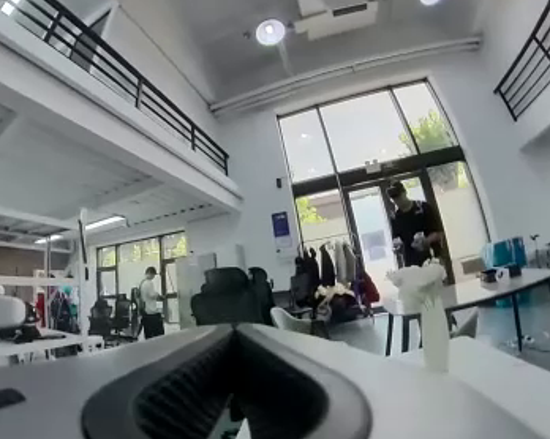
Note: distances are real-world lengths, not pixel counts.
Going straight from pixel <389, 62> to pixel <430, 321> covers 5.43 m.
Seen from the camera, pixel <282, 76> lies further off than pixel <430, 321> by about 4.28 m.
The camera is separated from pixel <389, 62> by 4.25 m.
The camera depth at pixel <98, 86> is 1.55 m.
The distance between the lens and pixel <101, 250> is 5.71 m.
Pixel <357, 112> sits 4.79 m from the camera.
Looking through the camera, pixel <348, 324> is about 3.83 m away.
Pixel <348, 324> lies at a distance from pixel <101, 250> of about 6.51 m.
